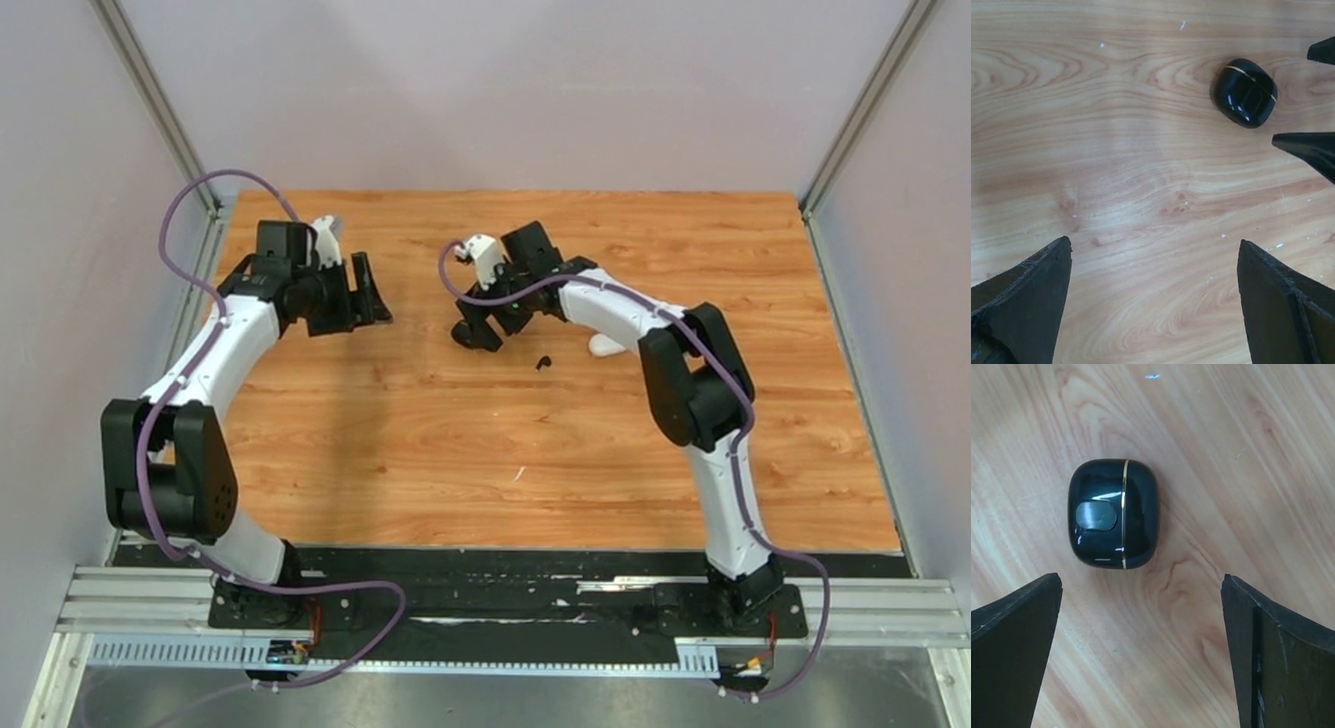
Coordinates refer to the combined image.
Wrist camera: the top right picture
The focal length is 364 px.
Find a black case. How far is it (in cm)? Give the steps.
Location: (1245, 92)
Edge pixels: (1228, 117), (1262, 69)
Size in the image = √((1262 - 1228)² + (117 - 69)²) = 59 px
True size ≈ 4.5 cm
Depth = focal length × true size / size in the image = 364 × 4.5 / 59 = 27.8 cm
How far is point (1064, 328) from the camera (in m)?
0.28
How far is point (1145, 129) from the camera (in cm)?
27.2
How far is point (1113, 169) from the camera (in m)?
0.27
